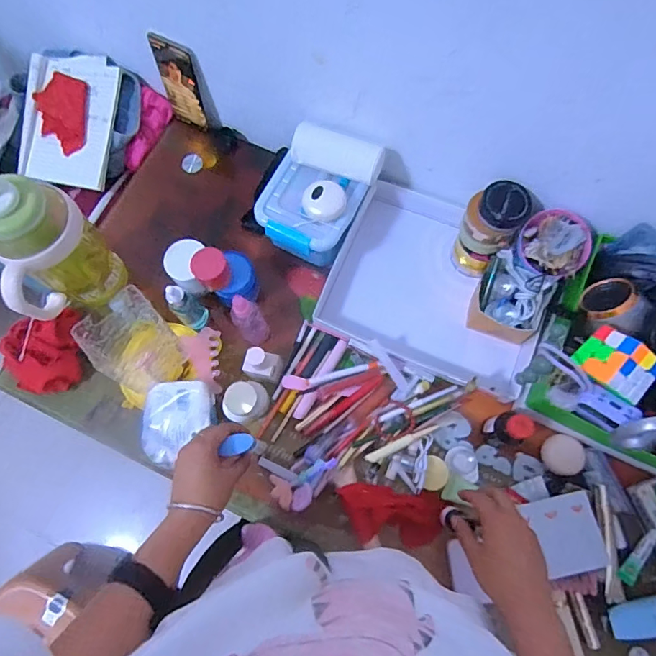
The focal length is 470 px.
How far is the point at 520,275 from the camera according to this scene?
2.086ft

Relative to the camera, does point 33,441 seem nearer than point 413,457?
No

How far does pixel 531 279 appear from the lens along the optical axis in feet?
2.06

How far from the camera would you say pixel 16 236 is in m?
0.53

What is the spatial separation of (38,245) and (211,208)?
11.77 inches

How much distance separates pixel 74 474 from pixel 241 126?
1159 millimetres

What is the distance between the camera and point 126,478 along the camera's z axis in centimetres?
141.2

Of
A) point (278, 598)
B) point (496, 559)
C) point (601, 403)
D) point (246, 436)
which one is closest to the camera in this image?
point (278, 598)

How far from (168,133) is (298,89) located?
0.28 metres

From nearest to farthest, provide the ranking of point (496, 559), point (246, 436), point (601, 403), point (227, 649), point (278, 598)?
point (227, 649) → point (278, 598) → point (496, 559) → point (601, 403) → point (246, 436)

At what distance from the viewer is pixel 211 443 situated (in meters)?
0.53

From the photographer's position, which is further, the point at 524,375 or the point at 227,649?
the point at 524,375

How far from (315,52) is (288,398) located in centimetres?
45.2

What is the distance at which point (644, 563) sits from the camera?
0.57 metres

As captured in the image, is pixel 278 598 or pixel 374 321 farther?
pixel 374 321

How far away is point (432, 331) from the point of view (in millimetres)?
700

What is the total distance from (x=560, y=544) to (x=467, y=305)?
335mm

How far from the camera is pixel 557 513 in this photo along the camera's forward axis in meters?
0.60

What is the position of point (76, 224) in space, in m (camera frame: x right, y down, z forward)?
(-0.304, -0.125, 0.568)

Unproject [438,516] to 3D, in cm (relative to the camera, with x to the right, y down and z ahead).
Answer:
(14.3, 24.4, 60.6)

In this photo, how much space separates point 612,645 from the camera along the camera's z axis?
57.4cm

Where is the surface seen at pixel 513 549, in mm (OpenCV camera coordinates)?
(177, 212, 449)

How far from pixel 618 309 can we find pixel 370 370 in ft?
1.01
